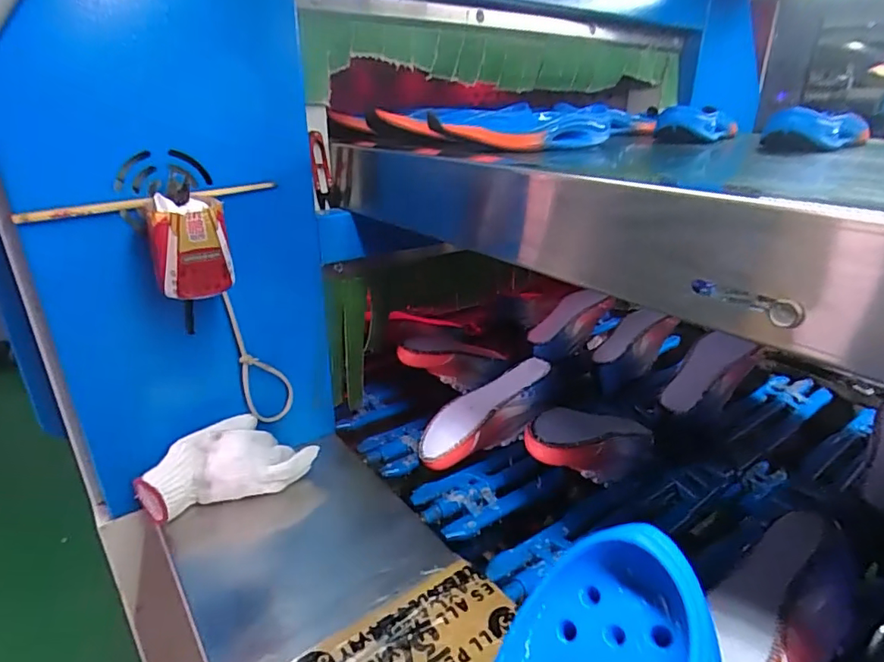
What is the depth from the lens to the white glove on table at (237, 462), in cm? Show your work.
Edges: (135, 496), (319, 446)
Actual span parallel to the image plane: about 22.4 cm
Apparent span = sqrt((319 - 135)^2 + (496 - 446)^2) = 191 px
Focal length: about 530 px
Distance from the camera = focal length * actual span / apparent span = 530 * 22.4 / 191 = 62.2 cm
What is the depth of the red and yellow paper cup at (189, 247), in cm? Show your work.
Edges: (191, 196), (191, 301)
Actual span parallel to the image plane: about 10.2 cm
Apparent span = 301 - 196 = 105 px
Distance from the camera = focal length * actual span / apparent span = 530 * 10.2 / 105 = 51.5 cm
